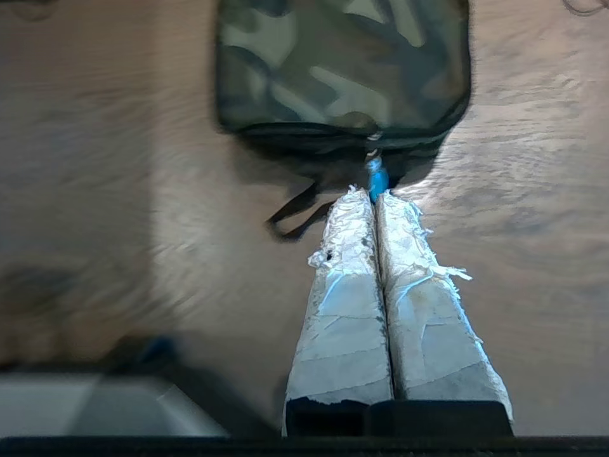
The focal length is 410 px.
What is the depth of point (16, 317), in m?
0.689
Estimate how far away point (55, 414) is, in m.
0.415
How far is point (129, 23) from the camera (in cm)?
69.7
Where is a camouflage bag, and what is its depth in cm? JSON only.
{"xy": [342, 63], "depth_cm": 49.1}
